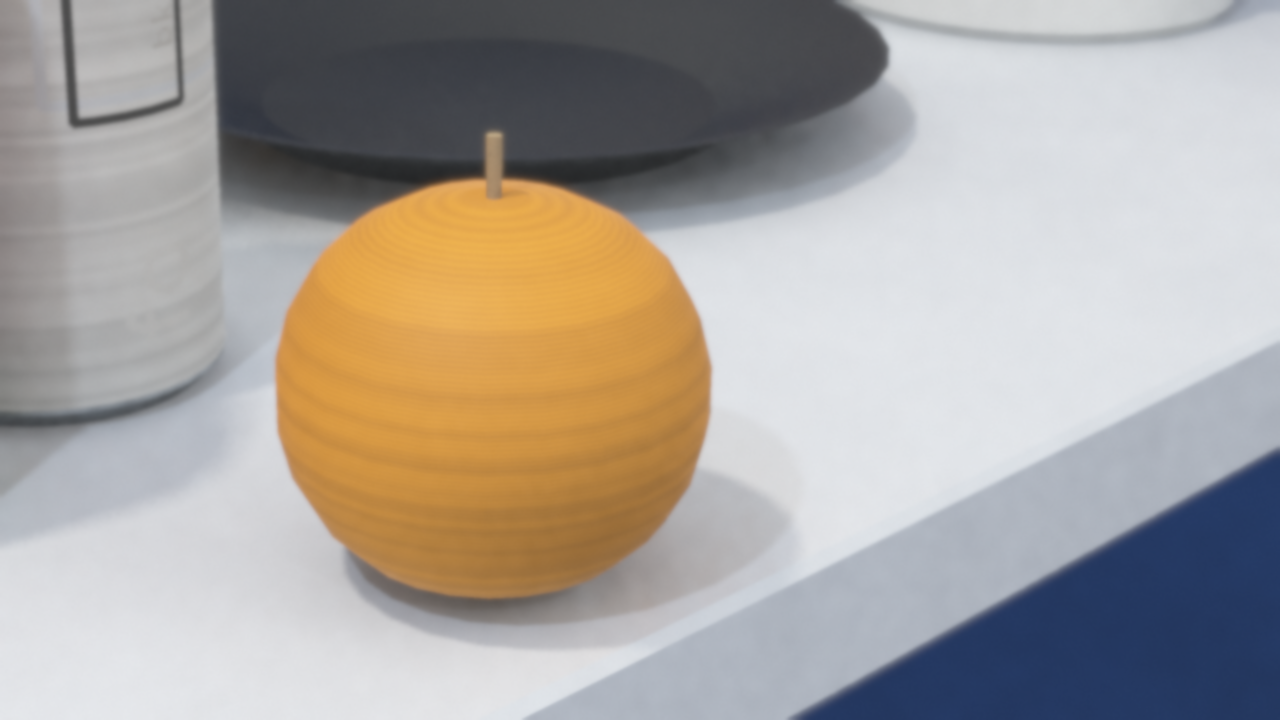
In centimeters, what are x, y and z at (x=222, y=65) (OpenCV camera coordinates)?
(-10.9, -7.7, 66.2)

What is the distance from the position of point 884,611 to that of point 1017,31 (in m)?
0.32

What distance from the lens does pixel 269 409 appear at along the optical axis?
18.84 inches

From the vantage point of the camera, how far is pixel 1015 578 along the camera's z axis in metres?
0.48

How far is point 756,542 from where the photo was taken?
1.415ft

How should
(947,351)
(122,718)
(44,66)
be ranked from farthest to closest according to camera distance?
(947,351), (44,66), (122,718)

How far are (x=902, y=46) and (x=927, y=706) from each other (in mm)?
456

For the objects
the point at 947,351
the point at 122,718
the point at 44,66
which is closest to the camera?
the point at 122,718

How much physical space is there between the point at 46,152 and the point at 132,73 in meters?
0.02

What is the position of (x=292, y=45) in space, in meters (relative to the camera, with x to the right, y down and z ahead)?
(-0.094, -0.085, 0.688)

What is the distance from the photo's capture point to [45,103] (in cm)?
44.2

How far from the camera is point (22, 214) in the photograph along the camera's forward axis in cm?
44.8

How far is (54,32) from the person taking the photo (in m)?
0.44

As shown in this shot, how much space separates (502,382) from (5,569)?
9.9 cm

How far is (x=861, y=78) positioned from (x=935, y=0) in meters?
0.12

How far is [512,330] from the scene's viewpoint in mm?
375

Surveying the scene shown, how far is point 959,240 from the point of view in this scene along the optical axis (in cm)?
57.5

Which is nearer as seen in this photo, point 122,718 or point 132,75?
point 122,718

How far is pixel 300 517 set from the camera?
0.44m

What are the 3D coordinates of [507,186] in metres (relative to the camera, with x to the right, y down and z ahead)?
(-0.021, -0.027, 0.402)

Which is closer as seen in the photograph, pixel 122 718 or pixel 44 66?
pixel 122 718

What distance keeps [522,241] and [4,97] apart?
112 millimetres
